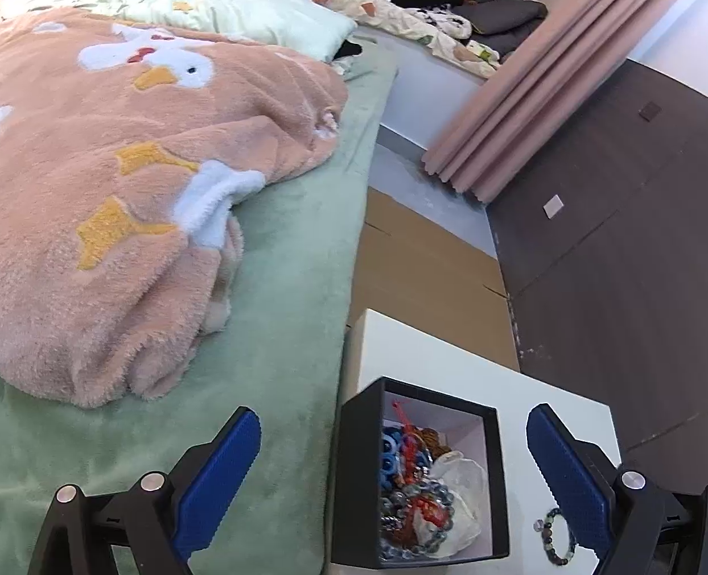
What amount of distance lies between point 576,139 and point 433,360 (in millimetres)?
1517

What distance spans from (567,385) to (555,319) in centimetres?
25.1

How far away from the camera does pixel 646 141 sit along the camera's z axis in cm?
86.2

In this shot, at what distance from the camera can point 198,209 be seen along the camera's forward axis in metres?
0.214

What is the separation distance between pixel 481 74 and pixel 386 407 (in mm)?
1616

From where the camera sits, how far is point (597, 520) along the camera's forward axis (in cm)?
5.2

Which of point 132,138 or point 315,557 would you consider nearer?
point 315,557

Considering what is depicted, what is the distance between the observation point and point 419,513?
7.19 inches

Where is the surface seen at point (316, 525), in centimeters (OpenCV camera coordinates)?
(-2.9, 15.3, 18.9)

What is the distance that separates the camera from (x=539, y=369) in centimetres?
102.2

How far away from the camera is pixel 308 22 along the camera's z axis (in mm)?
576

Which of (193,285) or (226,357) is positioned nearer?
(193,285)

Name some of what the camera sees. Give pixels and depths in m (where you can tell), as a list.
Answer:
- dark wall [676, 244]: 0.674 m
- pink duck blanket [78, 221]
- black open box [357, 477]: 0.184 m
- dark bead bracelet [556, 537]
- green sheet [289, 266]: 0.314 m

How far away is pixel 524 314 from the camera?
47.49 inches

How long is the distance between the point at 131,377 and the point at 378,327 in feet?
0.688

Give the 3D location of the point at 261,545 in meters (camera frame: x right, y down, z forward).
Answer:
(-0.061, 0.153, 0.164)

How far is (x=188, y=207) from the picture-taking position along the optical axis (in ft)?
0.687

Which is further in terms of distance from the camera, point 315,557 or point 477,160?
point 477,160
